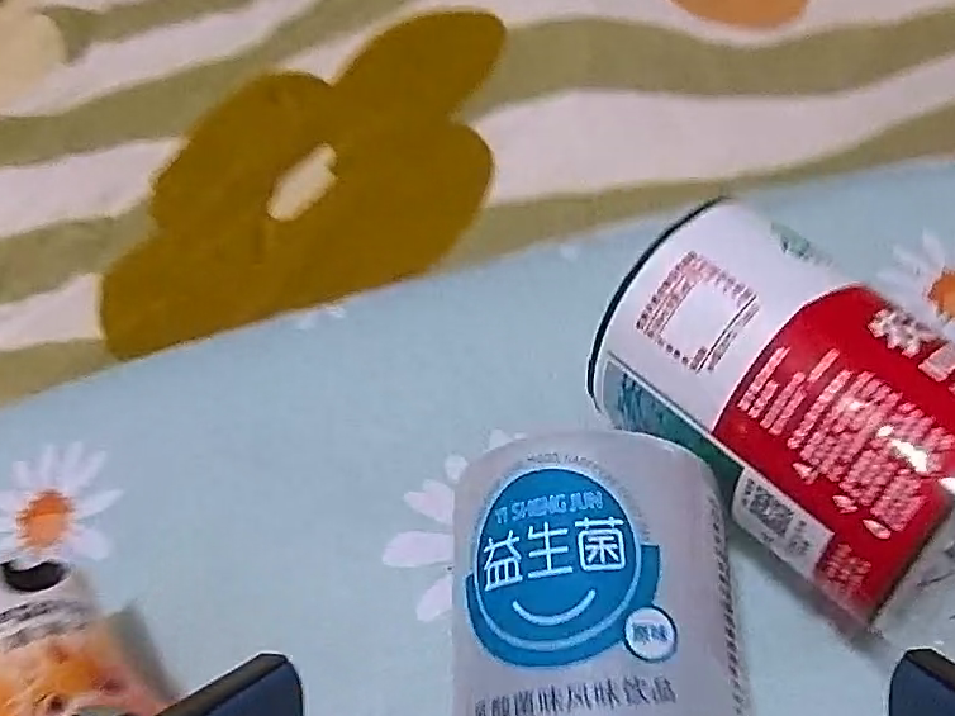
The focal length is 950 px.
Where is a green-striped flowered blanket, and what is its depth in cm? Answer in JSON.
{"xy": [459, 0], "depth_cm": 57.1}
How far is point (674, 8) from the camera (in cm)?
59.0
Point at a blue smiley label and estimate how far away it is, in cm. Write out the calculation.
Pixel: (556, 578)
Opposite edges: (494, 654), (614, 496)
Span in pixels = sqrt((614 - 494)^2 + (654 - 496)^2) = 198 px
Real span ≈ 3.7 cm
Distance from the camera = focal length * real span / span in pixels = 950 * 3.7 / 198 = 17.8 cm
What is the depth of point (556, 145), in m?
0.501
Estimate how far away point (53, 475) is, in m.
0.254
